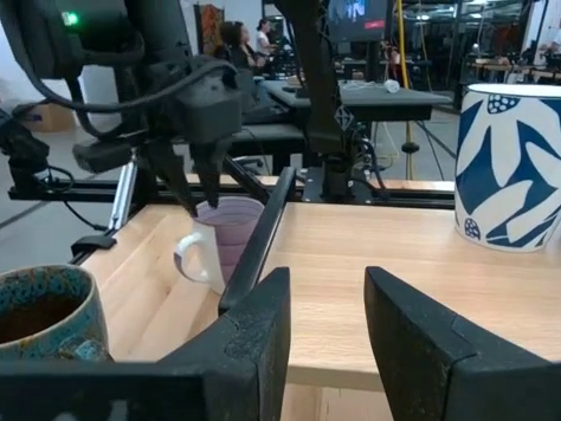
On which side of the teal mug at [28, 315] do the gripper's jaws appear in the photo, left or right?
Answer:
right
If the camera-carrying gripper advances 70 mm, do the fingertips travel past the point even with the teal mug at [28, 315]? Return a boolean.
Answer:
false
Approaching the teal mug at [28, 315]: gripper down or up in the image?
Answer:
down
